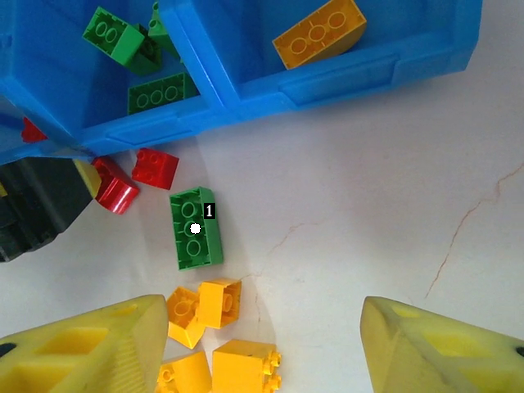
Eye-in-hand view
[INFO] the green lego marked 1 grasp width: 3.7 centimeters
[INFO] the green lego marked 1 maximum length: 6.4 centimeters
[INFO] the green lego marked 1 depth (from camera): 27.1 centimeters
